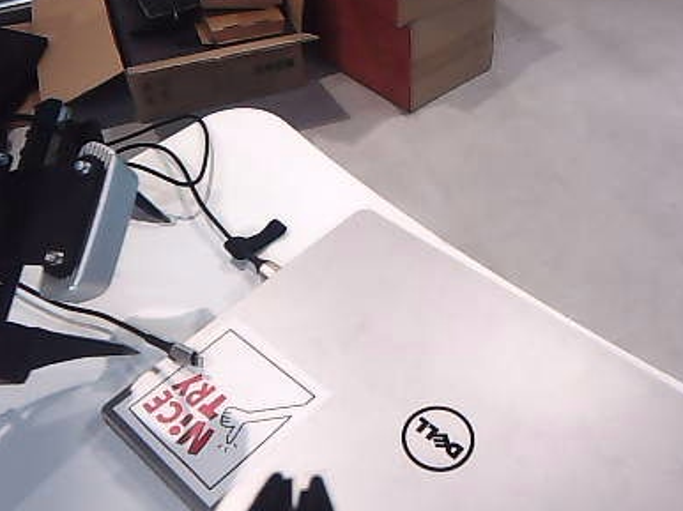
Let's figure out how wide the round Dell logo is. I need it in inches.
1.5 inches

Say the depth of the silver laptop. I need it in inches.
16.8 inches

